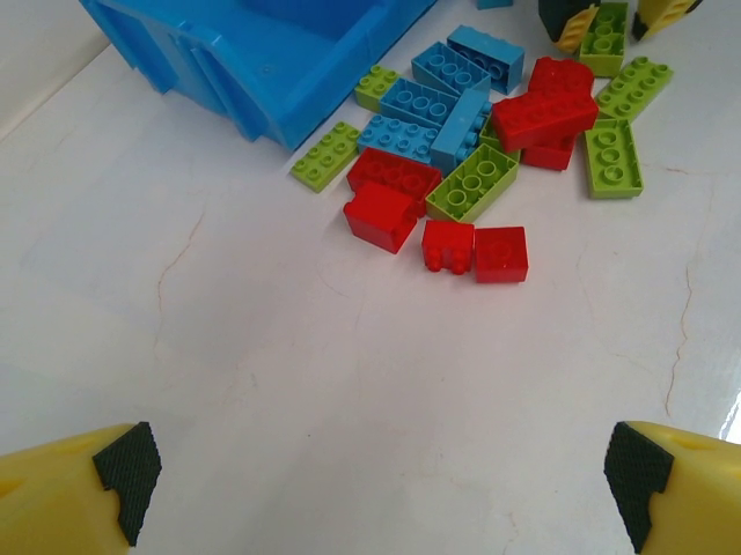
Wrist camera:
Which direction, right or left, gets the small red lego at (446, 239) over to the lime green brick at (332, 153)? left
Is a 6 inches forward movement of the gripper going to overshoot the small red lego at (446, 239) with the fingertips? no
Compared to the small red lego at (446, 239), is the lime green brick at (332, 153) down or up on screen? up
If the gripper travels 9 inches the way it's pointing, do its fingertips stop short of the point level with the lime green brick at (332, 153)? yes
